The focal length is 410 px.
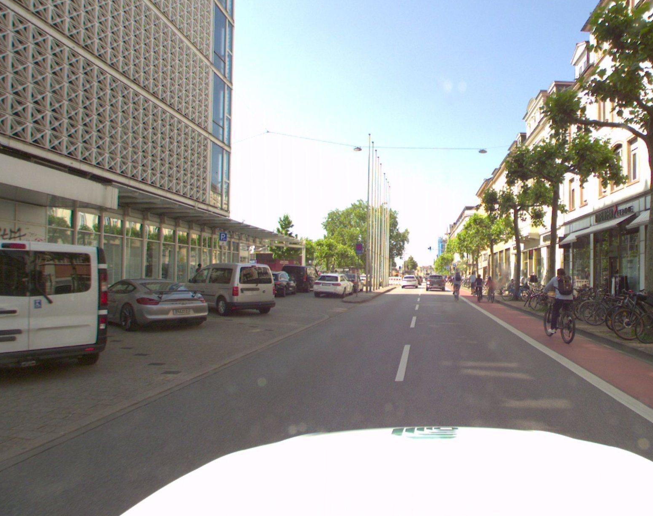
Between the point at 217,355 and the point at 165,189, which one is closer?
the point at 217,355

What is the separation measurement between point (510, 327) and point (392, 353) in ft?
18.0

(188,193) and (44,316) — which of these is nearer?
(44,316)

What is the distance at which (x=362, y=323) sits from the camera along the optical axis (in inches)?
534

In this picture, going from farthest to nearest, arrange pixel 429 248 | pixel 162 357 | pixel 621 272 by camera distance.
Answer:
pixel 429 248 > pixel 621 272 > pixel 162 357

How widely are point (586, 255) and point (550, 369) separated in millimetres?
22961

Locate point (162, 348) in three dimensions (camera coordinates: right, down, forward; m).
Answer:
(-3.18, 1.83, 9.26)

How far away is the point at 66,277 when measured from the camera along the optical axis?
7.05 metres

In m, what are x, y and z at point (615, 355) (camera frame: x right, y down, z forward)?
(5.66, 1.90, 6.96)

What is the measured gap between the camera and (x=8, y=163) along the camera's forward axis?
42.9 ft

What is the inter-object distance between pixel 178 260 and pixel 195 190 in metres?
4.06

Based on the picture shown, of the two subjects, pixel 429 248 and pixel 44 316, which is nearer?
pixel 44 316

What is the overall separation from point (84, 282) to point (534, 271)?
34510mm

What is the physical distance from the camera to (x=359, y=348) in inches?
340

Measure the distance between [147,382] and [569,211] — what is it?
2755 centimetres

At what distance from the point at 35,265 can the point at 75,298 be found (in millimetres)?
652

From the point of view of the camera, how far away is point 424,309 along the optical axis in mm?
17612

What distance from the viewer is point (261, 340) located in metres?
10.3

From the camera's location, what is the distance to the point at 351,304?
21.4 metres

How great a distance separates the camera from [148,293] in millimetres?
11118

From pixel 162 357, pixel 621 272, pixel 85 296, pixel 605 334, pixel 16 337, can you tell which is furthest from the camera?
pixel 621 272

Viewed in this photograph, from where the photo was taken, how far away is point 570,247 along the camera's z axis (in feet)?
81.3

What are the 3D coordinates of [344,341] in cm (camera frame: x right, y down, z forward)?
(50, 197, 979)
